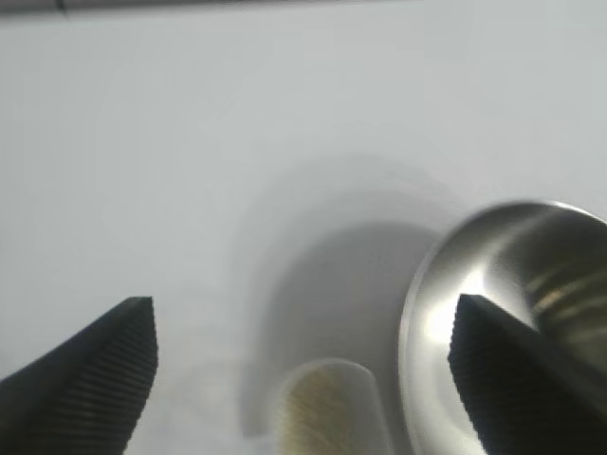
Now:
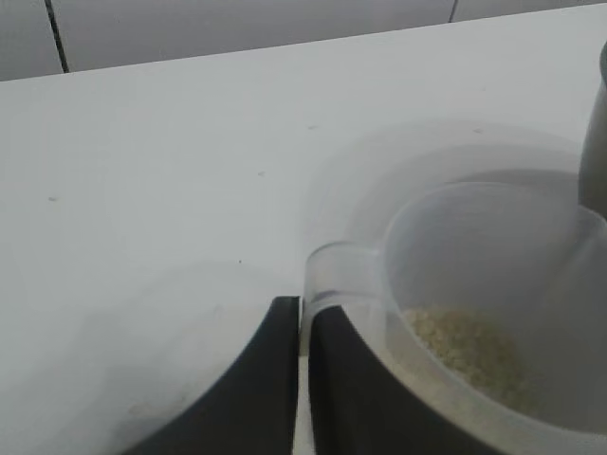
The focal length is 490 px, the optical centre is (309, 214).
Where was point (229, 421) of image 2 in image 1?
on the gripper
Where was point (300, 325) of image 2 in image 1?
on the gripper
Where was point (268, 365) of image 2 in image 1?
on the gripper
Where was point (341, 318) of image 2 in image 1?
on the gripper
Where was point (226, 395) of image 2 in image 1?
on the gripper
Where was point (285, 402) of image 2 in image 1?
on the gripper
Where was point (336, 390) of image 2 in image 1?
on the gripper
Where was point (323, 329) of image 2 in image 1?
on the gripper
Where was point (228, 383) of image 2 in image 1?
on the gripper
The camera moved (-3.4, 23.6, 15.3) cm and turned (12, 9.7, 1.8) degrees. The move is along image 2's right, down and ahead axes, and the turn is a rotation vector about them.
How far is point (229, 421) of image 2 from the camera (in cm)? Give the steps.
Same point in image 1: it moves with the camera, so can't triangulate
Depth by eye ≈ 6.8 cm
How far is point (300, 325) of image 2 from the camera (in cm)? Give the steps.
Same point in image 1: it moves with the camera, so can't triangulate
Depth by eye ≈ 10.7 cm
